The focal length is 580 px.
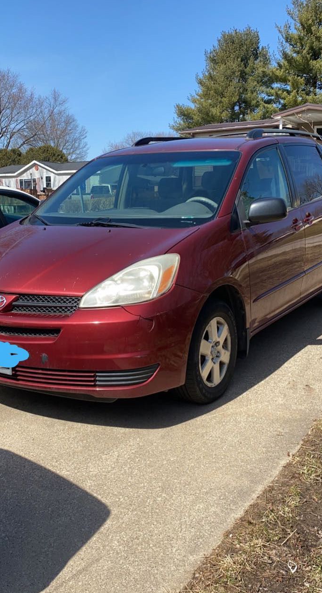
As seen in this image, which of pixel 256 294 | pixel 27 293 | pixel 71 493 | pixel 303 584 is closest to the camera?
pixel 303 584

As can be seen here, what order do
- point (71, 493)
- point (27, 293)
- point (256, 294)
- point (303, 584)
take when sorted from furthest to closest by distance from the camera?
point (256, 294) > point (27, 293) > point (71, 493) > point (303, 584)

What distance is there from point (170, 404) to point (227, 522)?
1.33 metres

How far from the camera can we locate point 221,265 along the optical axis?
3655 mm

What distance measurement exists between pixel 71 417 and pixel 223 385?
1001 millimetres

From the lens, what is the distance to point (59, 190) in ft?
15.8

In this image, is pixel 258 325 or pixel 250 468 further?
pixel 258 325

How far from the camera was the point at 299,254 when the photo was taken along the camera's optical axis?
4846 mm

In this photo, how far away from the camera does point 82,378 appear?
318cm

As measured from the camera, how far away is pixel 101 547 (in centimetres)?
235

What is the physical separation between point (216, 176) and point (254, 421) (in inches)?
69.7

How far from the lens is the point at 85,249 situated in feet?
11.5

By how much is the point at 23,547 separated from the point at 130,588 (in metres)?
0.52

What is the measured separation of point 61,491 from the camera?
2.76m

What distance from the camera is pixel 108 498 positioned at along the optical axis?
8.85ft

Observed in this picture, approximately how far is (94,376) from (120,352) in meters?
0.21

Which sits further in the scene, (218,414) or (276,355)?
(276,355)

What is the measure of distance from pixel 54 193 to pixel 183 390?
2218mm

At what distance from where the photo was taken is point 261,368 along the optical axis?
4422 millimetres

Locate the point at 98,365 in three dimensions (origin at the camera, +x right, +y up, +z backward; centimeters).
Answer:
(-34, -38, -313)

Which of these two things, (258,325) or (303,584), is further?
(258,325)

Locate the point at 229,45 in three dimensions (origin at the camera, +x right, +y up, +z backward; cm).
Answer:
(510, 1870, -4297)

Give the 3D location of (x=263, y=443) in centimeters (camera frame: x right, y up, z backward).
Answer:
(57, -81, -319)
